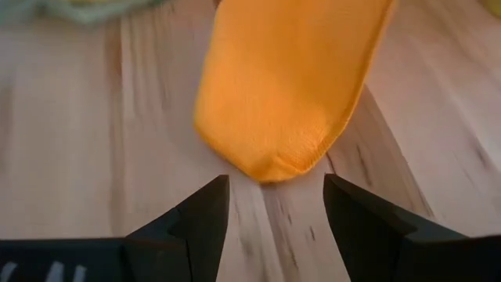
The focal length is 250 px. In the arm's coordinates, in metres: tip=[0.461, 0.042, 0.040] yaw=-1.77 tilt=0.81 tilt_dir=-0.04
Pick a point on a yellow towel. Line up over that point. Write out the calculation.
Yellow towel: pixel (291, 67)
Where the gripper would land: (284, 205)
Offset right in the image ≈ 0.009 m
Offset up in the image ≈ 0.071 m
Image right, in the arm's axes = (cos(yaw), sin(yaw)) = (cos(-1.77), sin(-1.77)) = (-0.198, -0.980)
Image up, in the arm's axes = (-sin(yaw), cos(yaw)) = (0.980, -0.198)
Move = offset right × image right + offset up × image up = 0.009 × (-0.198, -0.980) + 0.071 × (0.980, -0.198) = (0.068, -0.023) m
Goal = tip + move = (0.461, 0.042) + (0.068, -0.023) = (0.529, 0.019) m
Distance to move = √(0.068² + (-0.023)²) = 0.072 m
Lined up already (within 0.02 m)? 0.072 ≥ 0.02, so no
